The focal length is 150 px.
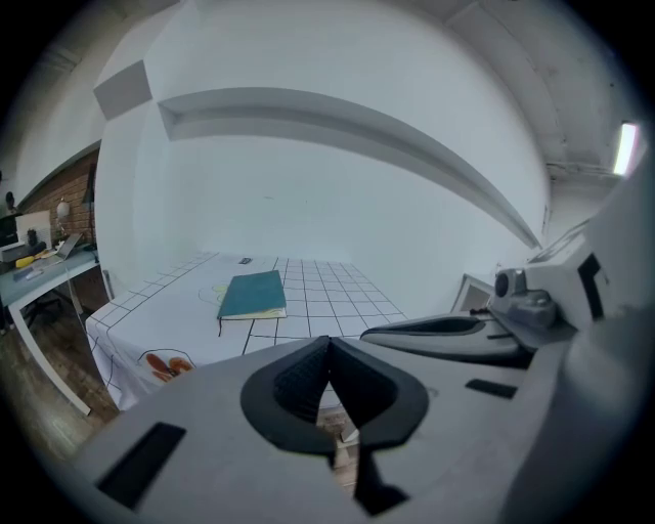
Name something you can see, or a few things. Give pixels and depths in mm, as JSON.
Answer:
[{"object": "teal rectangular notebook", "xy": [252, 295], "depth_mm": 357}, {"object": "white black-grid cloth", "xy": [328, 280], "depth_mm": 568}]

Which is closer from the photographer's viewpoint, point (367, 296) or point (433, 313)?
point (367, 296)

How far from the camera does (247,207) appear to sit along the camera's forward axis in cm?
65.5

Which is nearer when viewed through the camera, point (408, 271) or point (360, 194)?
point (360, 194)

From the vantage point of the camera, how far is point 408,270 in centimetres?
94.7

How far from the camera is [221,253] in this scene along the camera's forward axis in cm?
67.6

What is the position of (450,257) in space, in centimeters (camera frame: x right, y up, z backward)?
(95.0, 3.0, -100.7)

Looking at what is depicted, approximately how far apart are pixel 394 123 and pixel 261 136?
0.623m

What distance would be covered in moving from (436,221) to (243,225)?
114.8 cm

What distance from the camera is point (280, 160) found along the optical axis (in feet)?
2.043

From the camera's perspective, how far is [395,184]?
76.2cm

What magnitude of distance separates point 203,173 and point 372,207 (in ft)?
2.833

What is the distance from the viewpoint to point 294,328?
0.302 meters

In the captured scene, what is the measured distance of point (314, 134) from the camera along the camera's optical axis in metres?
0.613

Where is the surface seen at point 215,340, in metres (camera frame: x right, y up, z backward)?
(-0.200, -0.141, -0.222)

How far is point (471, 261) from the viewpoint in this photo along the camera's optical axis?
3.578ft

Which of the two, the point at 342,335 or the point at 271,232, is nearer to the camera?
the point at 342,335

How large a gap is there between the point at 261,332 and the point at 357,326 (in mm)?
208
